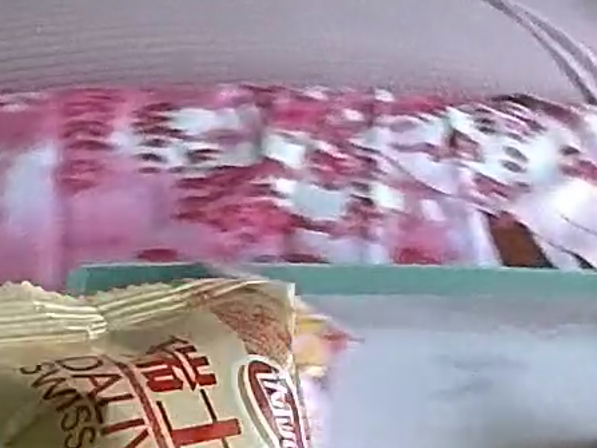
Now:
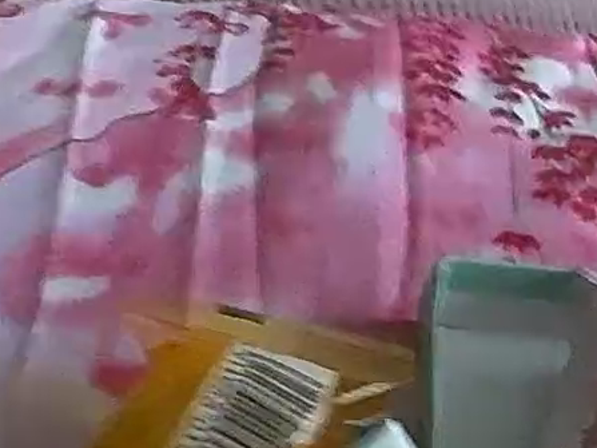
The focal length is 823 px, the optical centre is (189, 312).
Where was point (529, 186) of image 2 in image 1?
[170, 211]
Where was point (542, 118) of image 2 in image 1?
[187, 156]
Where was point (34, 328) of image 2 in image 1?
out of view
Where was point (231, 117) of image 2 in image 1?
out of view
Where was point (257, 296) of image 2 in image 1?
out of view
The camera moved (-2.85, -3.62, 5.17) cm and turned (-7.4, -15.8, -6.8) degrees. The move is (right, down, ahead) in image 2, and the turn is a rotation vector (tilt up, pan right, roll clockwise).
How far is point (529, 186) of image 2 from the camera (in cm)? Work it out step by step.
Same point in image 1: (170, 211)
Lens distortion: too large to triangulate
Depth ≈ 27.5 cm
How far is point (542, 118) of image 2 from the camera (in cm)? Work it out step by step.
Same point in image 1: (187, 156)
Lens distortion: too large to triangulate
Depth ≈ 29.9 cm
